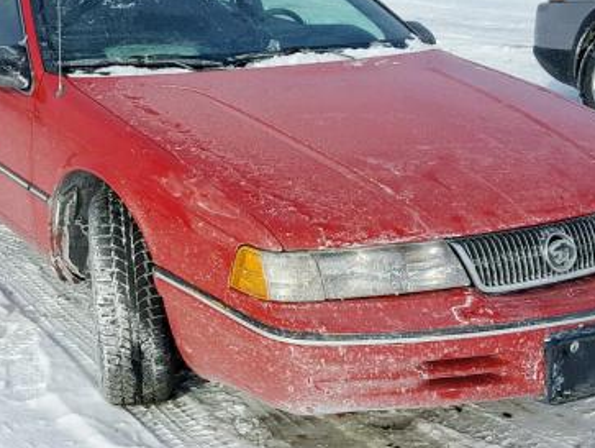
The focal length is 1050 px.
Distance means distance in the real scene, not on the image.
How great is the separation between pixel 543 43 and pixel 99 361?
4860mm

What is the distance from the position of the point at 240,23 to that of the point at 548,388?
1967 mm

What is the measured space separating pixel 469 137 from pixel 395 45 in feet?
3.87

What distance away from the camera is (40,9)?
150 inches

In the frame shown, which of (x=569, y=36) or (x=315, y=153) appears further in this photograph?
(x=569, y=36)

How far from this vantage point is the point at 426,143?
3.10 meters

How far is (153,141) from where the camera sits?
3054 mm

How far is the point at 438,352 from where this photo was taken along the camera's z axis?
105 inches

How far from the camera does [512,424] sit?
331 cm

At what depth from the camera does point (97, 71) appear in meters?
3.61

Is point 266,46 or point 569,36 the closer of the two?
point 266,46

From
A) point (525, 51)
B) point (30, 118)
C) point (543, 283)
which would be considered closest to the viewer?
point (543, 283)

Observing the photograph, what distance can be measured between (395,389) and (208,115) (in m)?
1.07

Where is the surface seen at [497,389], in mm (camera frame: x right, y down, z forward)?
(517, 429, 2752)

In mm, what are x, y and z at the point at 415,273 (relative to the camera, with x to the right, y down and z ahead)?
(300, 125, 2700)

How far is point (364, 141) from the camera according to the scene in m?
3.09

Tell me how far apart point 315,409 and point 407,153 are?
79cm

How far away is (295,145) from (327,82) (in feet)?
2.21

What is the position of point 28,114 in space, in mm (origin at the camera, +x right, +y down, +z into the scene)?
(-950, -389, 3677)

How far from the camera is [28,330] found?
3836 millimetres

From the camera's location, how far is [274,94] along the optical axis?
348cm

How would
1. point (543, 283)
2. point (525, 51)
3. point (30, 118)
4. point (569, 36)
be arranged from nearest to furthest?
point (543, 283) < point (30, 118) < point (569, 36) < point (525, 51)
